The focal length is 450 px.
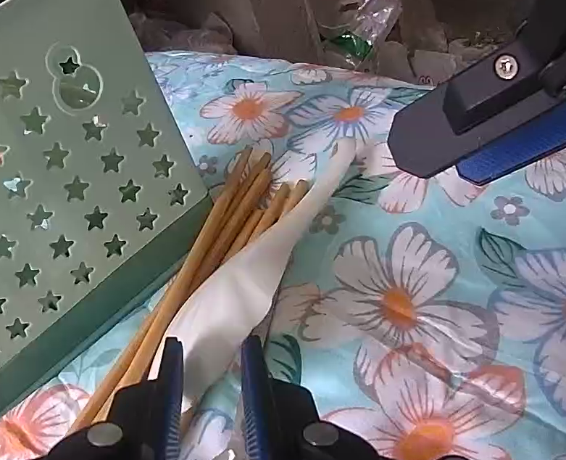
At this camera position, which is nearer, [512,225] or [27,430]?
[27,430]

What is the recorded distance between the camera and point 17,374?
162 millimetres

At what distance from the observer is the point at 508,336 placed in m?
0.142

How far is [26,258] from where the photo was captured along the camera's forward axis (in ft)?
0.508

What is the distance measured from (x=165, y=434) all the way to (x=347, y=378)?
0.278 ft

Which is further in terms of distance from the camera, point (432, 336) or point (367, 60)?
point (367, 60)

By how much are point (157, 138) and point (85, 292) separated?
0.075m

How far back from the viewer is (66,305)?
17.4 centimetres

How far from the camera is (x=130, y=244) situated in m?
0.190

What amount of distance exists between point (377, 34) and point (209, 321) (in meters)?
0.812

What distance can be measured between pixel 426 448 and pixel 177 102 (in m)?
0.280

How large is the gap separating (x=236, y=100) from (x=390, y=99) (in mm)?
105

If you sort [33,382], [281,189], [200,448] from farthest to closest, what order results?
1. [281,189]
2. [33,382]
3. [200,448]

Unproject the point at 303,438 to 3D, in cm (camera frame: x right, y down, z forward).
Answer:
(0.5, 3.9, 7.7)

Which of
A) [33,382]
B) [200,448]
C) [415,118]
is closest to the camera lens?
[415,118]

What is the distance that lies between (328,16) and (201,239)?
78.0 centimetres

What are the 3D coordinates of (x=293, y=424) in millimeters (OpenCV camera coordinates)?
(3, 38, 83)

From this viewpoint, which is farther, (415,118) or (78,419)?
(78,419)

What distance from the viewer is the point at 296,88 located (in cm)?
29.7

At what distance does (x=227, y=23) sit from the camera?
2.279 feet

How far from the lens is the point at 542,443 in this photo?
11.0 centimetres

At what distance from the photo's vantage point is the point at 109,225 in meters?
0.179

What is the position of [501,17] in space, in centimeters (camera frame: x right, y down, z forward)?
(97.7, -90.2, 159.8)
